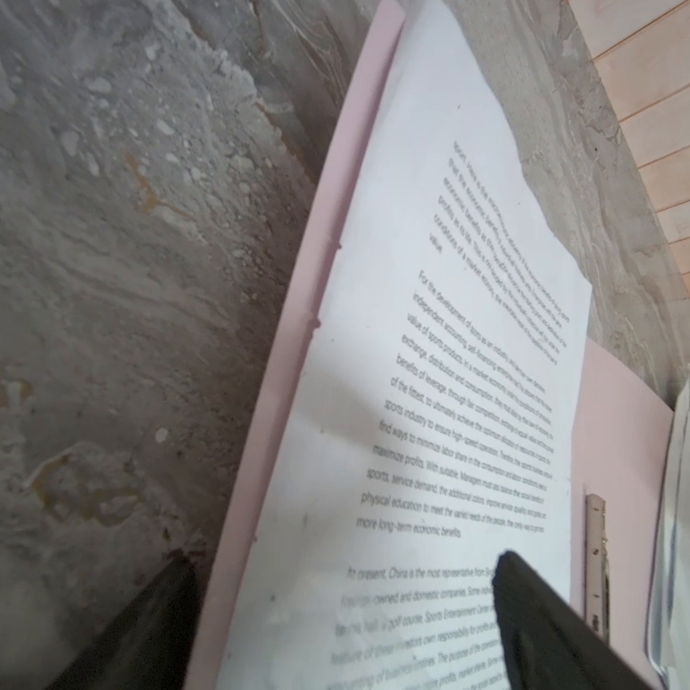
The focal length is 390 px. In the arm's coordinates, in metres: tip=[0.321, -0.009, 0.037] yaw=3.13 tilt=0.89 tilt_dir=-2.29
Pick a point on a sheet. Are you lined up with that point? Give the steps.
Sheet: at (421, 478)
Spot straight below the gripper: (314, 568)
Gap right in the image ≈ 0.043 m
Gap up in the image ≈ 0.018 m
Image right, in the arm's axes = (cos(yaw), sin(yaw)) = (cos(3.13), sin(3.13)) = (-1.000, 0.012)
Image up, in the arm's axes = (-sin(yaw), cos(yaw)) = (-0.012, -1.000)
Move = gap right × image right + gap up × image up = 0.043 × (-1.000, 0.012) + 0.018 × (-0.012, -1.000) = (-0.043, -0.017) m
Goal = tip + move = (0.321, -0.009) + (-0.043, -0.017) = (0.278, -0.026) m
Length of the move = √((-0.043)² + (-0.017)²) = 0.046 m
Lined up (within 0.02 m)? 0.046 ≥ 0.02, so no
